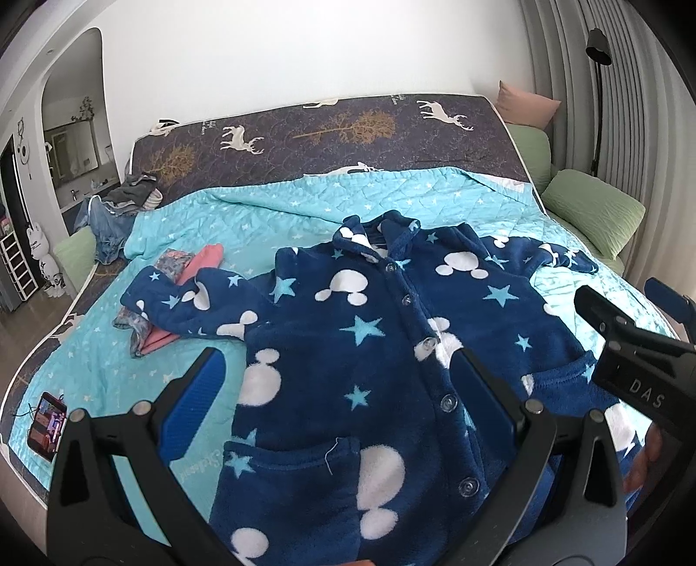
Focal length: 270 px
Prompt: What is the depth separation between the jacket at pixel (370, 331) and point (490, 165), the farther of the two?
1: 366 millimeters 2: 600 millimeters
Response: 2

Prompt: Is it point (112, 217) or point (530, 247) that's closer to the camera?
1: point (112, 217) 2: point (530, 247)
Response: 2

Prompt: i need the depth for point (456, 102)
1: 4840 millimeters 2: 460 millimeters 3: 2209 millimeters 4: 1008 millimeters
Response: 4

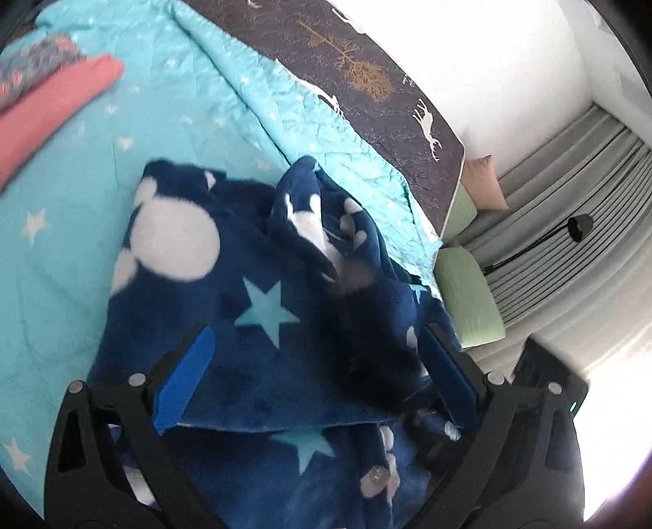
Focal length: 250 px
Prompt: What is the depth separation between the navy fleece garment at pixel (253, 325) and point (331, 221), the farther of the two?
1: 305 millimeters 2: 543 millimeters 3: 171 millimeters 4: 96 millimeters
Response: 3

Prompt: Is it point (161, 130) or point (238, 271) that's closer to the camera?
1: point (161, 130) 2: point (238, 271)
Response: 2

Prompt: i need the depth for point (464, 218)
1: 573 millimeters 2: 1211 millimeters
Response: 2

